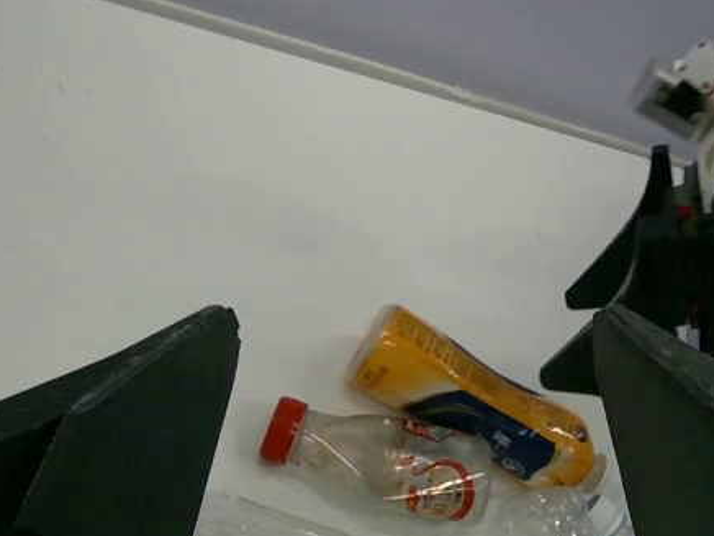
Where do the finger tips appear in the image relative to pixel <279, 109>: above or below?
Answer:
Below
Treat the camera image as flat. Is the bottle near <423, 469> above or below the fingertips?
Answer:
Below
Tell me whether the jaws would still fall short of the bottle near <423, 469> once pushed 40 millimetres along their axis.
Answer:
Yes
